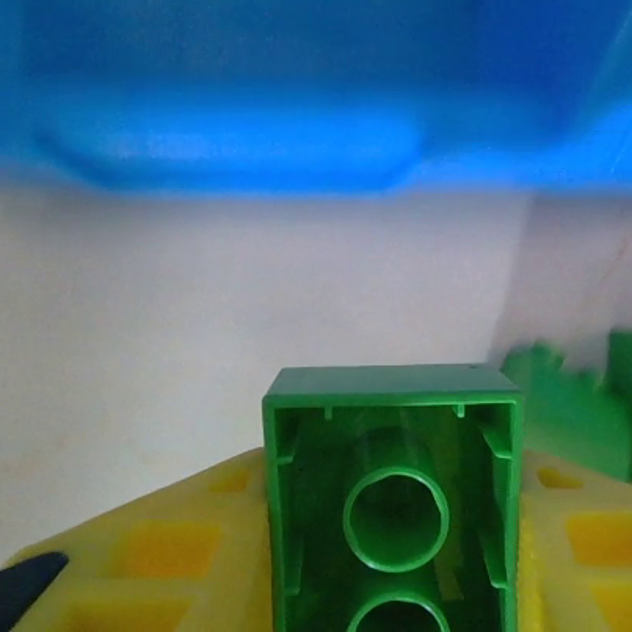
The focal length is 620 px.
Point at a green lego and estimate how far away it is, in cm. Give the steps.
Location: (392, 463)
Edge pixels: (268, 498), (518, 498)
Size in pixels = 518 - 268 = 250 px
Real size ~ 2.9 cm
Depth = focal length * real size / size in pixels = 620 * 2.9 / 250 = 7.2 cm
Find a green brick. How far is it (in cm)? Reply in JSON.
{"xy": [577, 421], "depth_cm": 15.3}
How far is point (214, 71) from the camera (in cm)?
17.2
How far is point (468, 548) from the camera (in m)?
0.081
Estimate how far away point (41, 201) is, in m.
0.165
